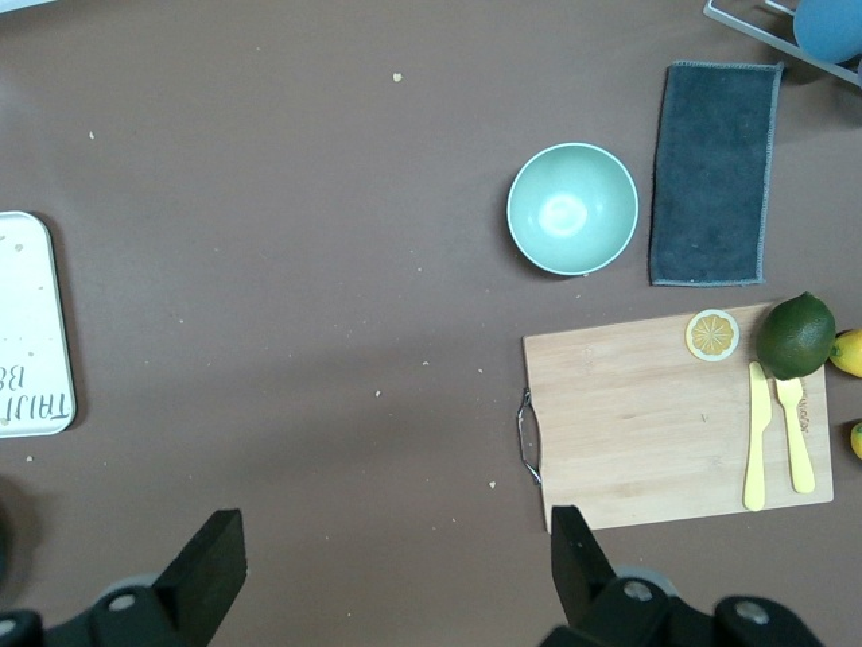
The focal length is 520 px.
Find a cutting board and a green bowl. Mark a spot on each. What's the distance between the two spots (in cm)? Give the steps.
Cutting board: at (641, 421), depth ~ 59.0 cm
Green bowl: at (573, 196), depth ~ 56.8 cm
Offset in the image plane ~ 26.4 cm
Depth offset = 59.0 - 56.8 = 2.2 cm
Distance = sqrt(offset in the image plane**2 + depth offset**2) = sqrt(26.4**2 + 2.2**2) = 26.5 cm
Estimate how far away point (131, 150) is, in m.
0.591
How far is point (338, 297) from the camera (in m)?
0.599
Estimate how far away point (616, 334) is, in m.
0.585
